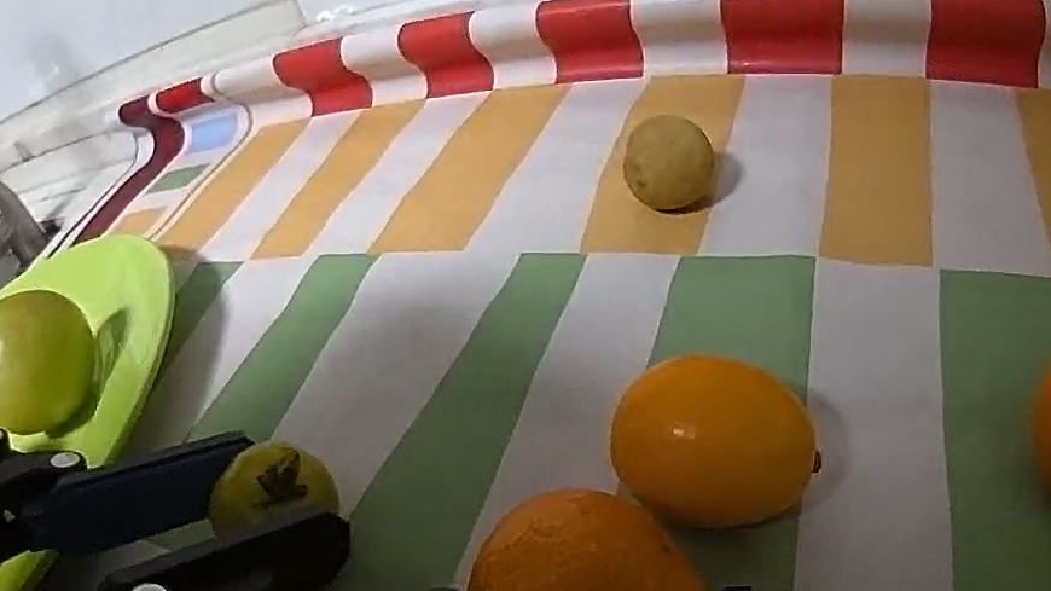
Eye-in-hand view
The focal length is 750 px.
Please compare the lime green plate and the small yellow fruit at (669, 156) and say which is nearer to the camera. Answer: small yellow fruit
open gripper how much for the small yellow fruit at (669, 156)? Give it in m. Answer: 0.026
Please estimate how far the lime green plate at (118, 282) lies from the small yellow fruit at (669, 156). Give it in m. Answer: 0.211
